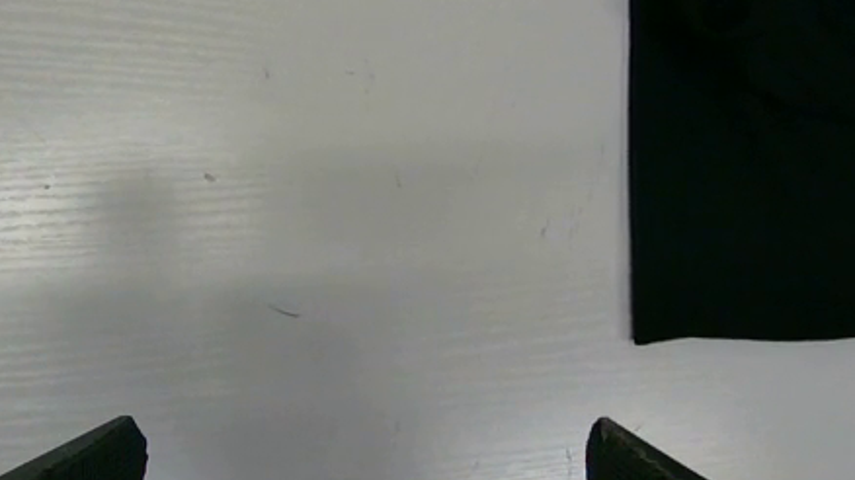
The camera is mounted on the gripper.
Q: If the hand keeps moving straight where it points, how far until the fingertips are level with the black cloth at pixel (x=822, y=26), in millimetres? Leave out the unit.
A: 254
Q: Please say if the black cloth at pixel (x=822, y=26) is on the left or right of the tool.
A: right
